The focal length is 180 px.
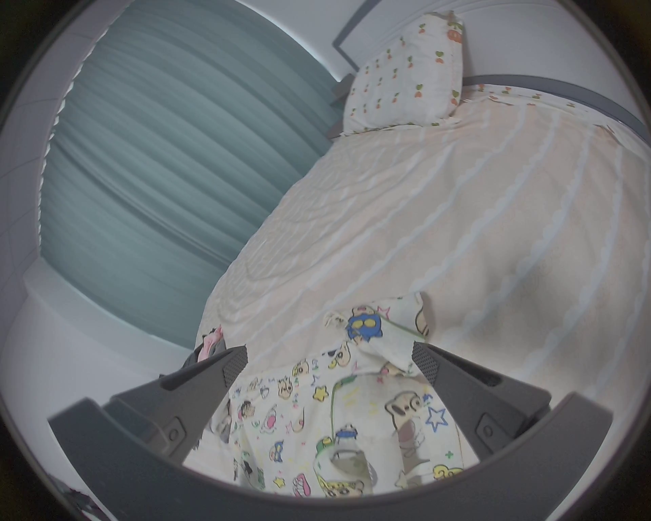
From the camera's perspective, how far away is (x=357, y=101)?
0.612 meters

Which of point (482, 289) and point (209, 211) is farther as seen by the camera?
point (209, 211)

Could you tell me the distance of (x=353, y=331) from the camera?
0.202 metres

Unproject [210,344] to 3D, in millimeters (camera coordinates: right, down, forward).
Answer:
(-458, 333, 585)

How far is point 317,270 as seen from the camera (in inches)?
14.99

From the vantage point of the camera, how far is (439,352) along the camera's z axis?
0.231 ft

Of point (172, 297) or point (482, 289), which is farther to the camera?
point (172, 297)

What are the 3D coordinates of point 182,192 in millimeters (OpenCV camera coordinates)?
(-1074, -511, 1044)

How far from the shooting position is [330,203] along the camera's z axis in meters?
0.524

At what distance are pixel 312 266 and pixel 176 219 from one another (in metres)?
1.401

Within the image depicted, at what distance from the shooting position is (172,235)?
1.160 meters

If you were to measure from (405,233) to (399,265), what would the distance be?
5.9 centimetres

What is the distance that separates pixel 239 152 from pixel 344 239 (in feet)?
3.860

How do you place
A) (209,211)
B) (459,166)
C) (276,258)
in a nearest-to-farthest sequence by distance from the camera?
(459,166) < (276,258) < (209,211)

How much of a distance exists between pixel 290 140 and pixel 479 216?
51.66 inches

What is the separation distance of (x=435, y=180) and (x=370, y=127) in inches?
20.50

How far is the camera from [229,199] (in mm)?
1199

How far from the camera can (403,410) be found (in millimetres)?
118

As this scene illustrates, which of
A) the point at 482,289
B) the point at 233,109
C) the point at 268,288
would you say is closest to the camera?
the point at 482,289

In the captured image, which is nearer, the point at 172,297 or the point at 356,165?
the point at 356,165

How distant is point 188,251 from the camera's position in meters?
1.276

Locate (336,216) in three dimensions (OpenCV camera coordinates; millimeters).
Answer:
(30, -115, 452)

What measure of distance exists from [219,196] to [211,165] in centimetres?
23.6
